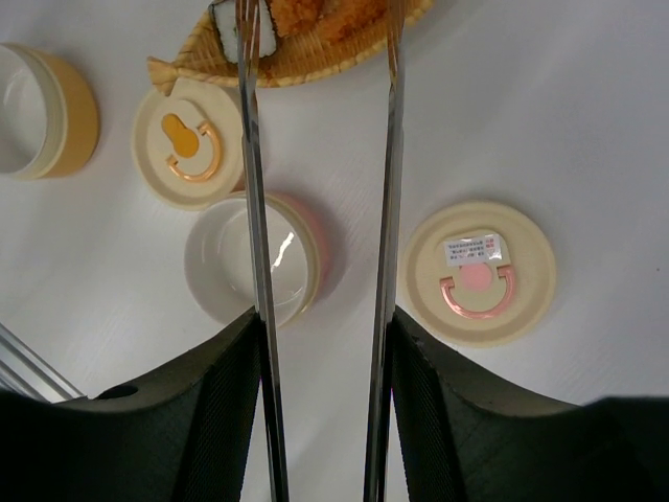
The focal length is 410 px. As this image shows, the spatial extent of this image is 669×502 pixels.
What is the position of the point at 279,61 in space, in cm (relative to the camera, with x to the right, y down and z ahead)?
(-4.3, -15.1, 31.7)

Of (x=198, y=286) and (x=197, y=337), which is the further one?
(x=197, y=337)

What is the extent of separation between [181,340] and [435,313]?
0.25 metres

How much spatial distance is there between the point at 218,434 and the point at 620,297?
0.33 m

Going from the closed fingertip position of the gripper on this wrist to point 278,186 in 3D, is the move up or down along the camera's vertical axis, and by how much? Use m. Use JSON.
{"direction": "up", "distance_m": 0.079}

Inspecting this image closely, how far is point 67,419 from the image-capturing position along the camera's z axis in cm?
4.1

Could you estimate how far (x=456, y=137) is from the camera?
1.022ft

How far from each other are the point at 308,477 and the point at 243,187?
11.54 inches

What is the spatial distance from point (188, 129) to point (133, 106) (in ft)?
0.24

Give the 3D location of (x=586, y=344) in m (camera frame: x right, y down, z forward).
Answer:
(0.198, 0.071, 0.318)

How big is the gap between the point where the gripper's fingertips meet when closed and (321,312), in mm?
223

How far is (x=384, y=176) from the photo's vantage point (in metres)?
0.33

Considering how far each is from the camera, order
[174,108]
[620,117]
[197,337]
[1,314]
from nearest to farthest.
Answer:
[620,117] → [174,108] → [197,337] → [1,314]

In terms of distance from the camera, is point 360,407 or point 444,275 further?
point 360,407

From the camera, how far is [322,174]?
343 mm

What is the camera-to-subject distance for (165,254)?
15.66 inches

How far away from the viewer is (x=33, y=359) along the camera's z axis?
0.47 m

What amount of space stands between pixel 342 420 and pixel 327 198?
210 mm

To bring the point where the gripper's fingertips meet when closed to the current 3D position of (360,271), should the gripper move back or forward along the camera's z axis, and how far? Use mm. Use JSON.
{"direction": "forward", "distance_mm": 203}

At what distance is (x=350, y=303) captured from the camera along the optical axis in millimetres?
361

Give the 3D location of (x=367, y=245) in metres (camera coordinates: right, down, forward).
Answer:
(0.028, -0.008, 0.346)

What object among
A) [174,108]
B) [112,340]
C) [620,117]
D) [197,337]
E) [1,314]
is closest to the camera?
[620,117]

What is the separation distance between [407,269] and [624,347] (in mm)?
177

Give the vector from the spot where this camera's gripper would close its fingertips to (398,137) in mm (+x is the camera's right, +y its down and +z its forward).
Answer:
(54, -111, 168)

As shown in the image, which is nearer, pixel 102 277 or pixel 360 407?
pixel 360 407

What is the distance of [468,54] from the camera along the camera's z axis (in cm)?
29.8

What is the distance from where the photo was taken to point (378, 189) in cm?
33.4
